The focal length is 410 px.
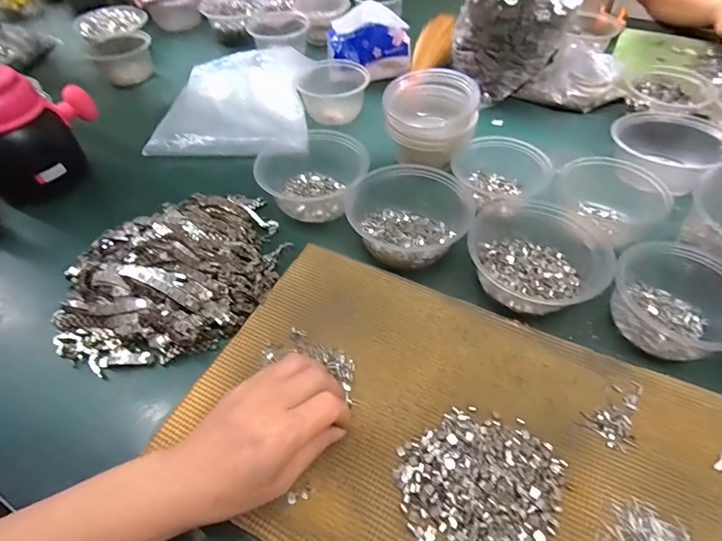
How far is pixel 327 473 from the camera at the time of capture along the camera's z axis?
321mm

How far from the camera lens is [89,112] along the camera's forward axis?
1.747 ft

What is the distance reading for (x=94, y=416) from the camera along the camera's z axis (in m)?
0.374

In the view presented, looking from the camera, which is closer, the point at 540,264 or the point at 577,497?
the point at 577,497

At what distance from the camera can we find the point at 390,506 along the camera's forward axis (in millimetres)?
303

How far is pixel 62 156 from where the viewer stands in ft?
1.739

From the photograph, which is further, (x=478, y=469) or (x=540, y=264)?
(x=540, y=264)

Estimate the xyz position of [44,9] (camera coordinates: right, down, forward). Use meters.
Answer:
(-0.705, -0.582, 0.911)

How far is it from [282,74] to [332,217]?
0.287m

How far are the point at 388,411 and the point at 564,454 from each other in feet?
0.467

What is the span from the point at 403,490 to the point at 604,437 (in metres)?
0.169

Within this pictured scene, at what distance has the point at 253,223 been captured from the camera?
1.640 ft

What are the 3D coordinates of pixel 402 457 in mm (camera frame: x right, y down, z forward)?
(33, 148, 323)

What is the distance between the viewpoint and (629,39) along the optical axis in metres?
0.759

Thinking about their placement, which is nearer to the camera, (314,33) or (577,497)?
(577,497)

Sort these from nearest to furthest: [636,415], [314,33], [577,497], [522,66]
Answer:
[577,497] < [636,415] < [522,66] < [314,33]

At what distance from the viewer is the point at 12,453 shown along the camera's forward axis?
1.160ft

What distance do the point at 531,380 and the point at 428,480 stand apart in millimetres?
131

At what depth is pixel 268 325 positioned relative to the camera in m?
0.404

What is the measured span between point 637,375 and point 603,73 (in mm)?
484

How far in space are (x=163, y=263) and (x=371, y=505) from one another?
11.37 inches

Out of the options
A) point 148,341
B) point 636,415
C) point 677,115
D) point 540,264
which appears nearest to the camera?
point 636,415

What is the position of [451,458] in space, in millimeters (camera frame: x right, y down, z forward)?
(69, 144, 313)
